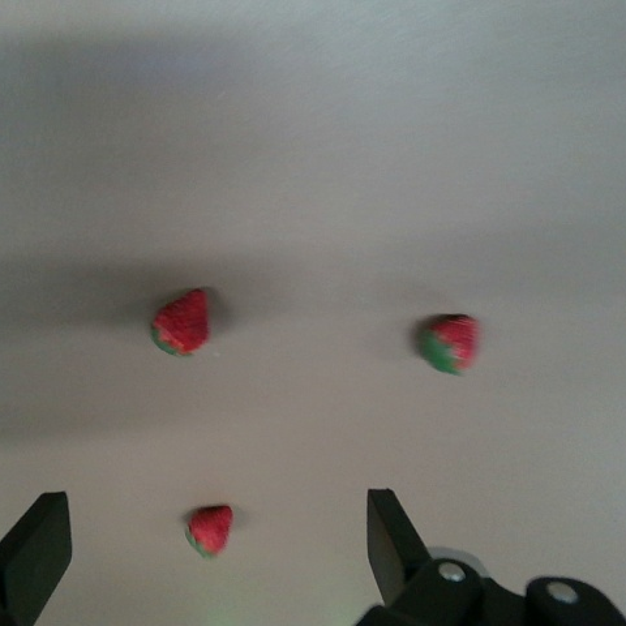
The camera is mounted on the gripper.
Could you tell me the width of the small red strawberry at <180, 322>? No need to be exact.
3 cm.
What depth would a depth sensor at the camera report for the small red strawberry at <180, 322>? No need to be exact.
28 cm.
